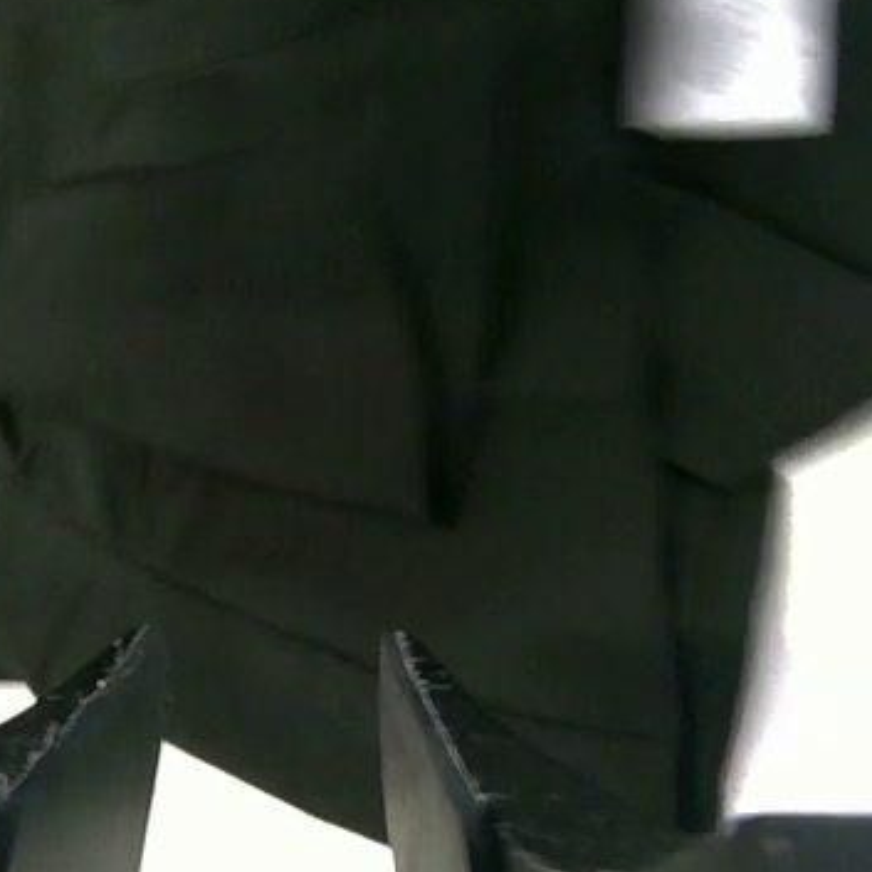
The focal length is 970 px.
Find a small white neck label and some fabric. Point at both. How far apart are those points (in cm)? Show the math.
Small white neck label: at (732, 35), depth ≈ 20.1 cm
Fabric: at (248, 300), depth ≈ 26.6 cm
Offset across the image ≈ 11.3 cm
Depth offset = 26.6 − 20.1 = 6.5 cm
Distance = √(offset across the image² + depth offset²) = √(11.3² + 6.5²) = 13.0 cm
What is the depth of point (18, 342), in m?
0.315
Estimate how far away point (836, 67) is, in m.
0.190
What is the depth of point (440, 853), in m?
0.078
